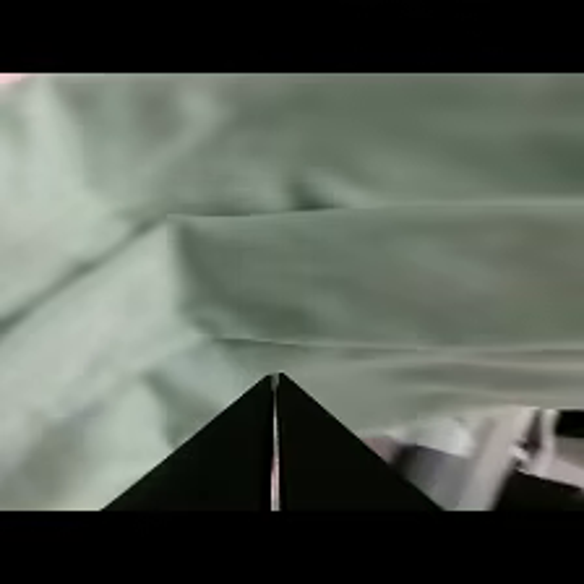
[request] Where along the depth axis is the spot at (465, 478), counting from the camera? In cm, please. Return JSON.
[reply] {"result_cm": 59.4}
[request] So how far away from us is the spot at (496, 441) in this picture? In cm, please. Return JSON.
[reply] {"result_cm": 62.3}
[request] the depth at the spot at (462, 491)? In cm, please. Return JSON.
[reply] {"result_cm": 58.7}
